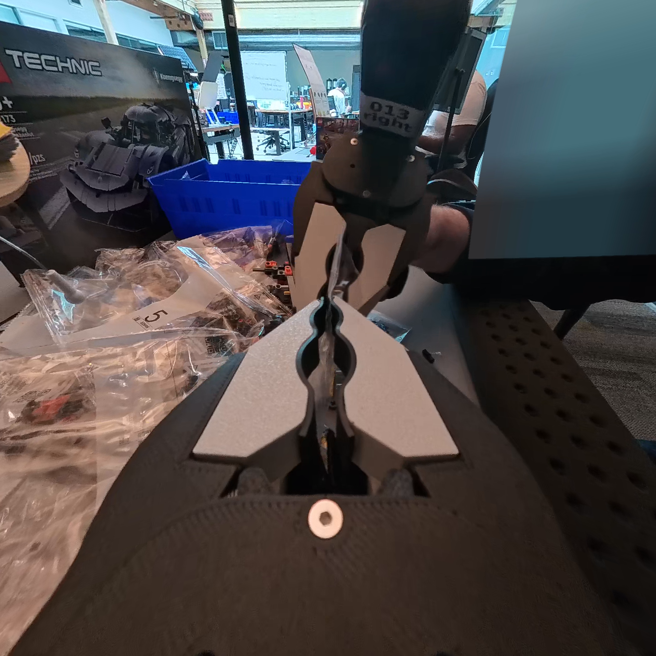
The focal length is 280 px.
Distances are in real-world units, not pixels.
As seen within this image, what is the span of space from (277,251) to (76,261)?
27.6 cm

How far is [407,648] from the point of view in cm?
3.7

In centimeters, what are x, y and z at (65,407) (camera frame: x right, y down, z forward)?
(-19.6, 5.9, 20.6)

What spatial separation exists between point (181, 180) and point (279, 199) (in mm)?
157

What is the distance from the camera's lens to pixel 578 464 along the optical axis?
0.181 metres

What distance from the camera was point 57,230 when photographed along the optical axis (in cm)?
35.4

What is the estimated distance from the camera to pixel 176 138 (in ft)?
1.739

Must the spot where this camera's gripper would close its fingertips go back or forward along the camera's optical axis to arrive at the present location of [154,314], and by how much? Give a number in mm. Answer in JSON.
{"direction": "forward", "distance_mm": 129}

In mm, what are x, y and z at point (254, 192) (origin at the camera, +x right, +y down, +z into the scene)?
(-118, -217, 440)

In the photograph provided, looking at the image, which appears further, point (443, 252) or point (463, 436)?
point (443, 252)

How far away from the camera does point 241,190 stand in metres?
0.439

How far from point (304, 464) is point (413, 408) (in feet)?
0.466

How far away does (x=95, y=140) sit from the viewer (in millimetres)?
383

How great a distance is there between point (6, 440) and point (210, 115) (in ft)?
12.108

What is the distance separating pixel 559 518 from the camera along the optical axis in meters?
0.158

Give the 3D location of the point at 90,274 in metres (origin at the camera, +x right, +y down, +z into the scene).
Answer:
(-0.289, -0.065, 0.335)

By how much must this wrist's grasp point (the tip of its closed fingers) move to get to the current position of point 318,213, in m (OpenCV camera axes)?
(-0.006, -0.060, 0.030)

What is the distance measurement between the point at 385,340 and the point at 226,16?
1.604 metres

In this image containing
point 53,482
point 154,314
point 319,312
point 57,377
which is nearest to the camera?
point 319,312

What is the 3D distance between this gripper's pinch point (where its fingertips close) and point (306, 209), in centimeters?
7.2

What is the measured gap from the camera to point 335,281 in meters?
0.161

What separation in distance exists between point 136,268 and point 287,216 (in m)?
0.237

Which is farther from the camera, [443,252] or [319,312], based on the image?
[443,252]

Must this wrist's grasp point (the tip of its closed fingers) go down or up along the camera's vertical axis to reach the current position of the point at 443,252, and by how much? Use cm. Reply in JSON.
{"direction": "up", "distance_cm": 6.2}

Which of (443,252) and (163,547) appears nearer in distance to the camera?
(163,547)

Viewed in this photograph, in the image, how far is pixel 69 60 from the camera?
340 mm

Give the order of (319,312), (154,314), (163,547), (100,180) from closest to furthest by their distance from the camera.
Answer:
1. (163,547)
2. (319,312)
3. (154,314)
4. (100,180)
